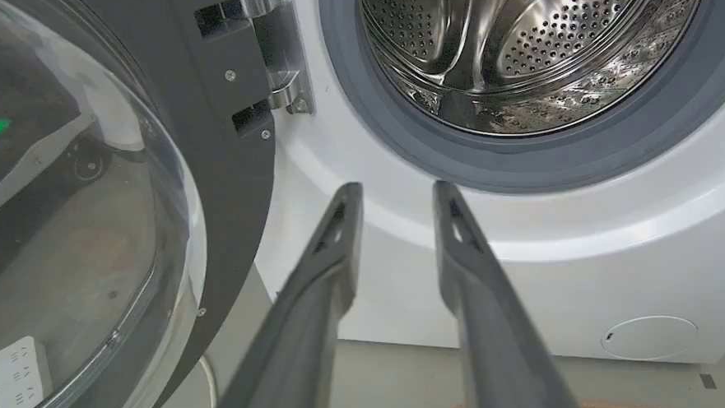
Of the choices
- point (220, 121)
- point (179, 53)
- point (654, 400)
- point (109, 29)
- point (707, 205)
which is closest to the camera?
point (109, 29)

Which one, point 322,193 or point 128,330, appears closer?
point 128,330

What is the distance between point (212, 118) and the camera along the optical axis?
288 millimetres

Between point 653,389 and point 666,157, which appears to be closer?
point 666,157

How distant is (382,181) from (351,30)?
158 mm

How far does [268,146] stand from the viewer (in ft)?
1.10

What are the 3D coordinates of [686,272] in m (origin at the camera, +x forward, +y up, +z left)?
(0.393, -0.075, -0.343)

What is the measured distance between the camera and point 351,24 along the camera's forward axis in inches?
12.30

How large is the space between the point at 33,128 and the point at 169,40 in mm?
86

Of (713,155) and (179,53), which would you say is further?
(713,155)

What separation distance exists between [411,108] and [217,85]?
19.6cm

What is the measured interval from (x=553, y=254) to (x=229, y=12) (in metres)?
0.38

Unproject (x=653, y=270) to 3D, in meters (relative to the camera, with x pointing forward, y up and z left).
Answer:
(0.399, -0.072, -0.308)

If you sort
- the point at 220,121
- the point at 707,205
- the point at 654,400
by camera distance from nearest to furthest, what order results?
the point at 220,121 < the point at 707,205 < the point at 654,400

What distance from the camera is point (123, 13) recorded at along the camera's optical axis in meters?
0.22

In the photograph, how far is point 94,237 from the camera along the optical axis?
0.936 feet

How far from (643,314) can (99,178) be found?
0.55 meters

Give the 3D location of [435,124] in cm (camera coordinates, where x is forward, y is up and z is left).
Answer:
(43.1, 8.7, -7.9)

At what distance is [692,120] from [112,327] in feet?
1.57

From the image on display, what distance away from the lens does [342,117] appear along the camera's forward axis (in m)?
0.38

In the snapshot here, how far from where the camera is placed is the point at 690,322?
0.45 meters

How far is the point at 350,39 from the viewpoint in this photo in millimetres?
321

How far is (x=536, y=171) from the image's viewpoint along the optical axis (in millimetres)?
375
